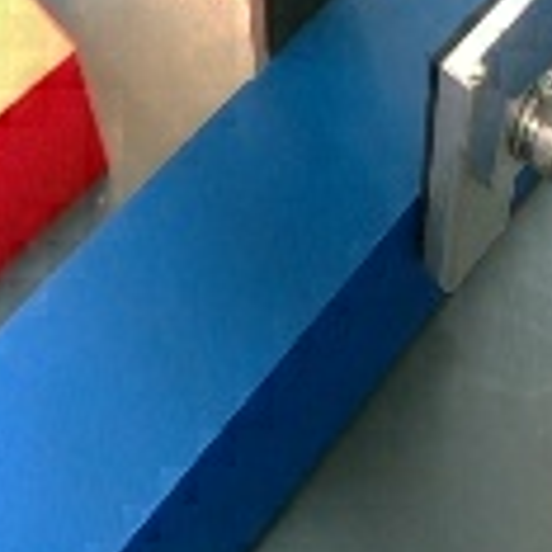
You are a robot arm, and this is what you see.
Q: I need to know which of the point at (x=96, y=549) and the point at (x=342, y=478) is farther from the camera.
A: The point at (x=342, y=478)
Q: Estimate the distance from the camera to the point at (x=304, y=110). I need it in mm.
A: 150 millimetres
Q: What is the depth value of the point at (x=441, y=441), in mm?
A: 152 millimetres
